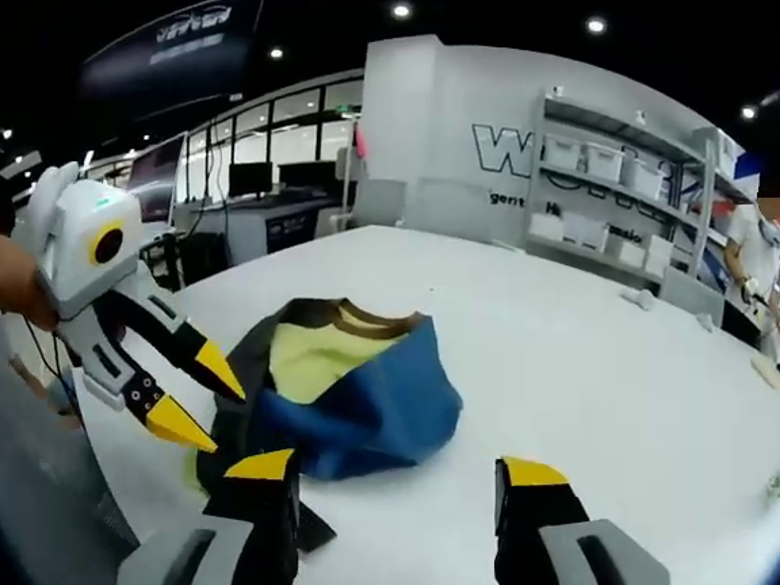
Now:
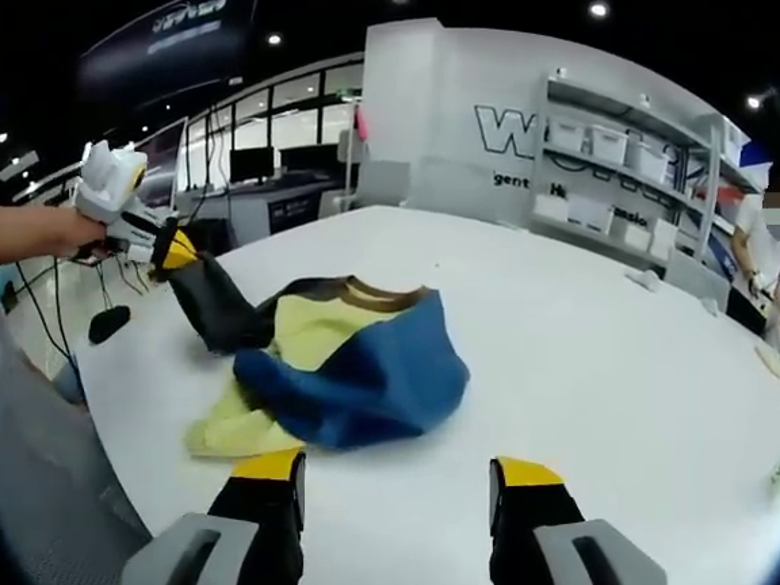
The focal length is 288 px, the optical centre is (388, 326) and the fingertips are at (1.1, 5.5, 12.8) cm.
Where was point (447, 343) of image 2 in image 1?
[440, 372]
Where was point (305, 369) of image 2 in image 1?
[300, 401]
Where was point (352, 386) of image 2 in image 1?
[346, 419]
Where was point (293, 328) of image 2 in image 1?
[287, 358]
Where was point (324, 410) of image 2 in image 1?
[318, 444]
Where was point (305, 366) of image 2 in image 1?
[300, 399]
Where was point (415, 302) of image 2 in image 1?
[408, 329]
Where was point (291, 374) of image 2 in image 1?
[286, 407]
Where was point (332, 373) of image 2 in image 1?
[326, 405]
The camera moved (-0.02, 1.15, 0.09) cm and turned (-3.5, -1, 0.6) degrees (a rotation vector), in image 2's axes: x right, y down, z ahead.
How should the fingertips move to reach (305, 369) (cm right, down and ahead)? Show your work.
Match in image 1: (300, 401)
Lens distortion: too large to triangulate
Depth ≈ 23.8 cm
Right of the camera ≈ -7.1 cm
Down from the camera ≈ 3.6 cm
Offset = (right, down, depth) − fingertips = (-7.1, 3.6, 23.8) − (1.1, 5.5, 12.8) = (-8.2, -1.9, 11.0) cm
If I closed now, would that point be between the fingertips? no
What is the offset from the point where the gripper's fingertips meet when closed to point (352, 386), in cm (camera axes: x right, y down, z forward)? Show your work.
Match in image 1: (346, 419)
Lens distortion: too large to triangulate
Depth ≈ 19.9 cm
Right of the camera = (x − centre x) × depth ÷ focal length = (352 − 388) × 19.9 ÷ 288 = -2.5 cm
Down from the camera = (y − centre y) × depth ÷ focal length = (386 − 326) × 19.9 ÷ 288 = 4.1 cm
Offset = (right, down, depth) − fingertips = (-2.5, 4.1, 19.9) − (1.1, 5.5, 12.8) = (-3.6, -1.4, 7.1) cm
If I closed now, would that point be between the fingertips? no
